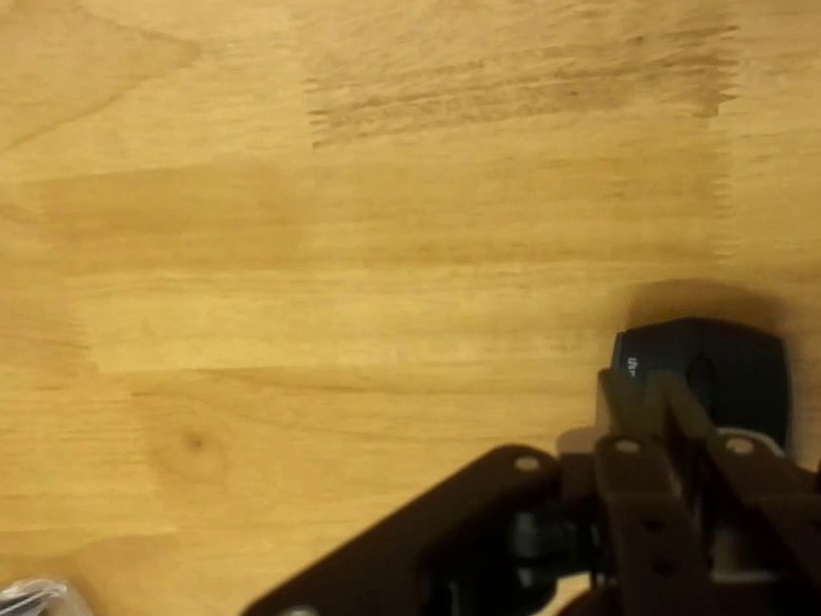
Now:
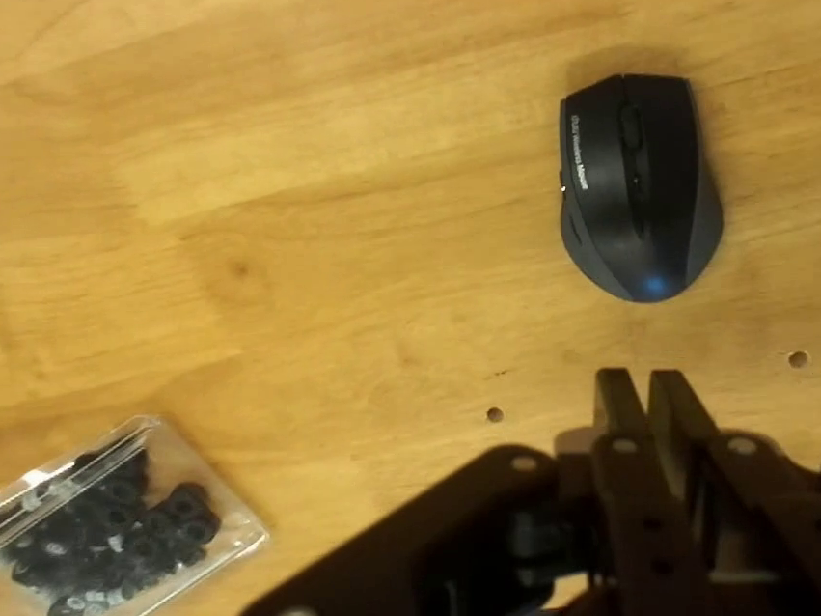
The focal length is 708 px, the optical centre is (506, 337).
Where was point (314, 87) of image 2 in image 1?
[322, 262]
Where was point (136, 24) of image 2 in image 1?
[128, 153]
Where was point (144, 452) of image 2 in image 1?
out of view
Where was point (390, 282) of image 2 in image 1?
[370, 494]
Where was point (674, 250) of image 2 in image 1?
hidden
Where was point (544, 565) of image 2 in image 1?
on the gripper
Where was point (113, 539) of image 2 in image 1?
out of view
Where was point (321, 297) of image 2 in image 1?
[285, 493]
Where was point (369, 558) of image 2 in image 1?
on the gripper
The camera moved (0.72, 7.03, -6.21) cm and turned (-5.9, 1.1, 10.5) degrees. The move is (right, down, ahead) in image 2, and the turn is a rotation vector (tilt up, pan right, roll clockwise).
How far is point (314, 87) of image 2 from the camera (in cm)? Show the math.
Match in image 1: (322, 262)
Lens distortion: small
Corrected for the turn = (322, 262) rotated by (5.9, -1.1, -10.5) degrees = (287, 224)
Disparity in y = 224 − 87 = 137 px
Pixels from centre = 224 − 337 = -113 px
Depth = (focal length × move down − pixels from centre × move ahead) / disparity = (708 × 7.03 − (-113) × (-6.21)) / 137 = (4977.24 − 701.73) / 137 = 4275.51 / 137 = 31.2 cm
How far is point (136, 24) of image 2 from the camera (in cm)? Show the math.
Match in image 1: (128, 153)
Lens distortion: small
Corrected for the turn = (128, 153) rotated by (5.9, -1.1, -10.5) degrees = (64, 148)
Disparity in y = 148 − 24 = 124 px
Pixels from centre = 148 − 337 = -189 px
Depth = (focal length × move down − pixels from centre × move ahead) / disparity = (708 × 7.03 − (-189) × (-6.21)) / 124 = (4977.24 − 1173.69) / 124 = 3803.55 / 124 = 30.7 cm
